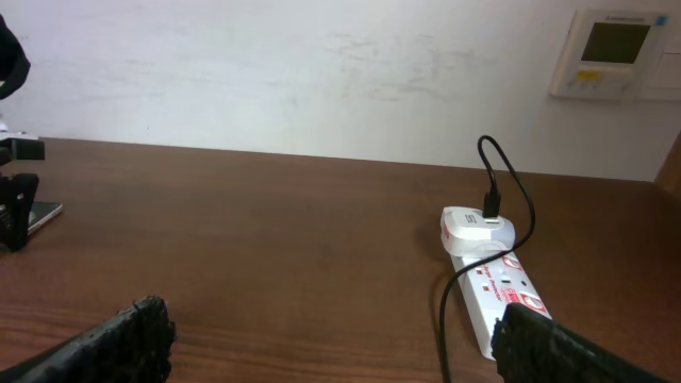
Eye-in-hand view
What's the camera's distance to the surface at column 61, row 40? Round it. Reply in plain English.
Depth: 0.56 m.
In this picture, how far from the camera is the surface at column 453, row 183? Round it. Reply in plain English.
Approximately 0.57 m.
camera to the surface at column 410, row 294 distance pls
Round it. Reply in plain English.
0.34 m or so.
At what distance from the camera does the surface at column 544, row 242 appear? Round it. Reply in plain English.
Estimated at 0.43 m.
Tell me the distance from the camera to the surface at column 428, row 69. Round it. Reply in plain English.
Around 0.55 m.
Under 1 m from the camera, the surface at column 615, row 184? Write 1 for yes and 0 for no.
1
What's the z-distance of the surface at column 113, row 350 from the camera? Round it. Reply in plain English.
Depth: 0.07 m.
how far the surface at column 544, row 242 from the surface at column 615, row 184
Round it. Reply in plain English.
Approximately 0.29 m.
